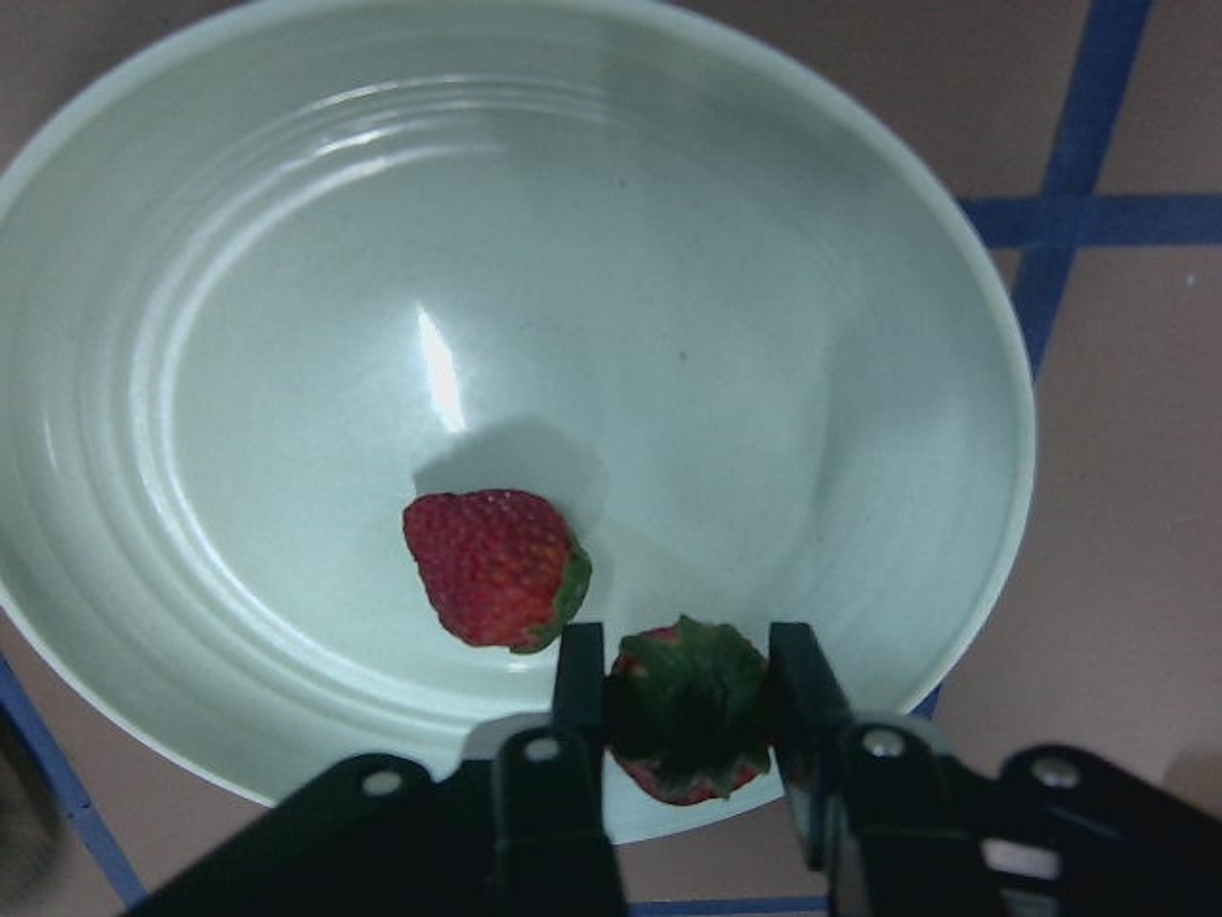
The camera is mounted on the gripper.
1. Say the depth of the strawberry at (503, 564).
170 millimeters
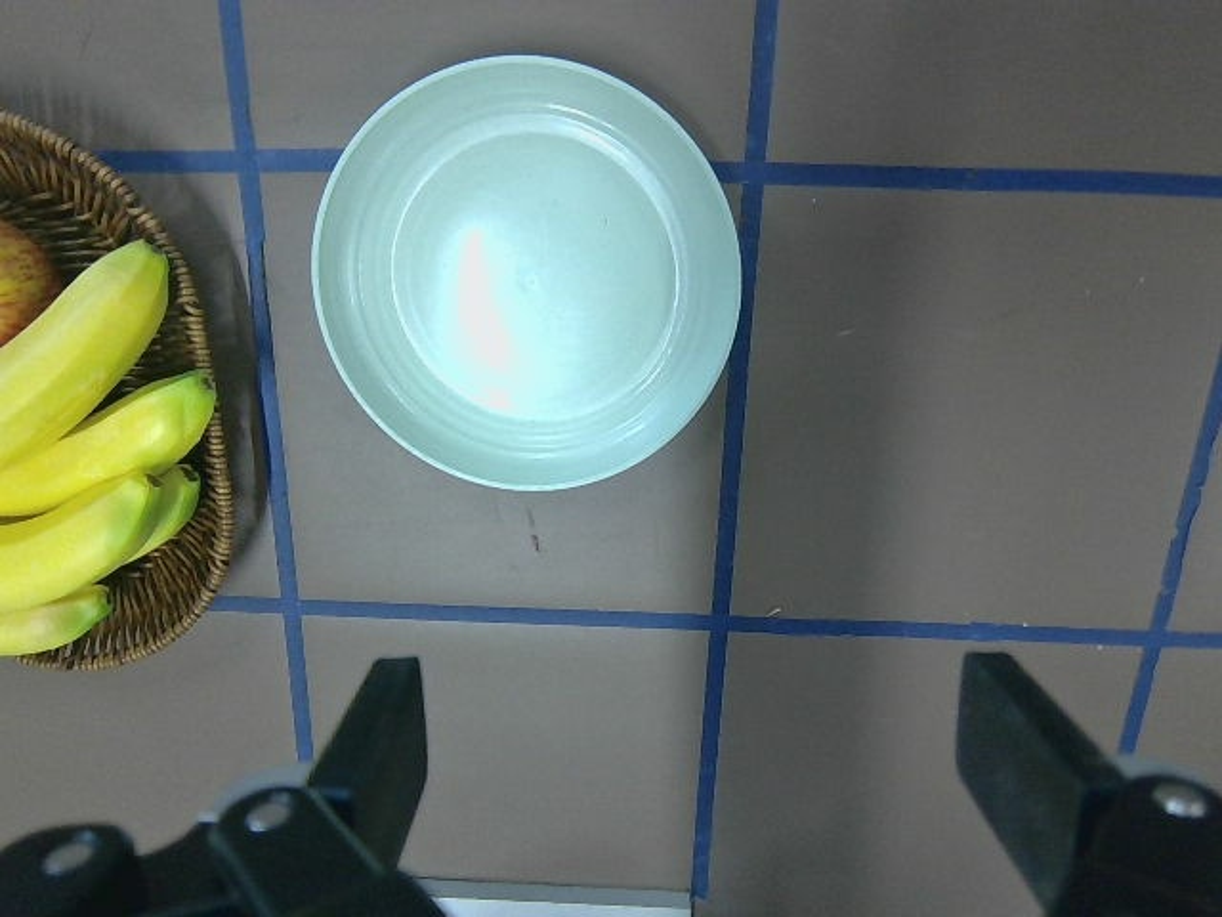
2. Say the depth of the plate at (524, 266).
423 millimeters
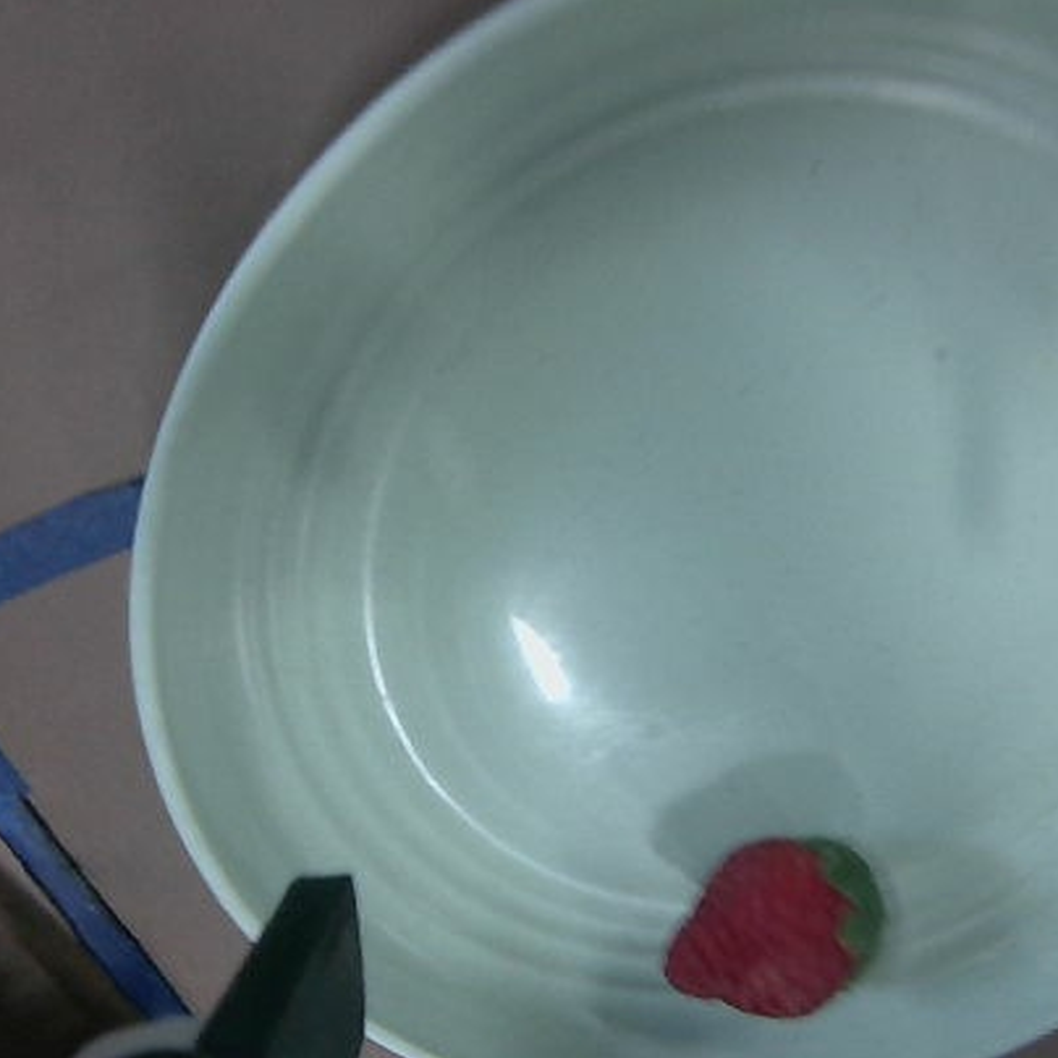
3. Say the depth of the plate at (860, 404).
186 millimeters
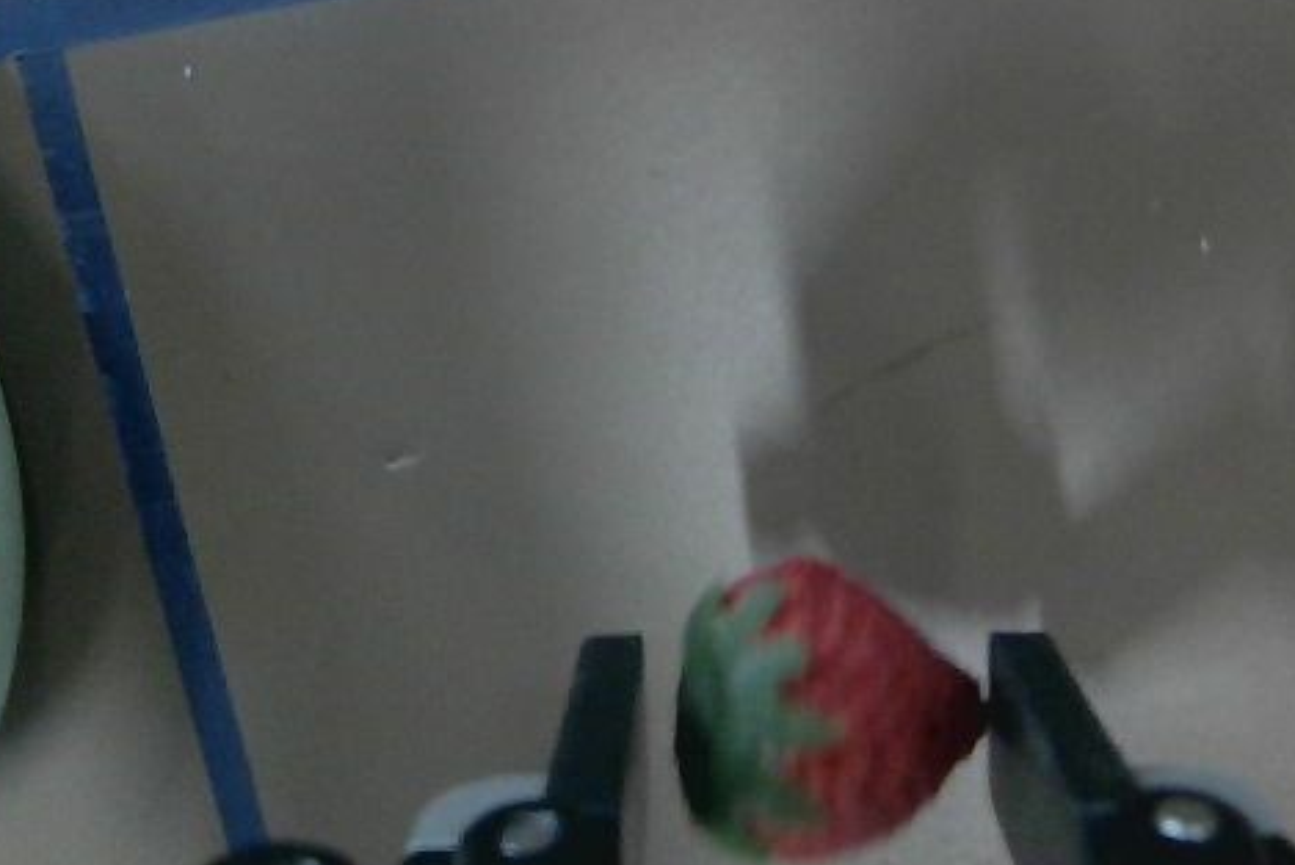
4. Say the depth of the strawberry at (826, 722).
136 millimeters
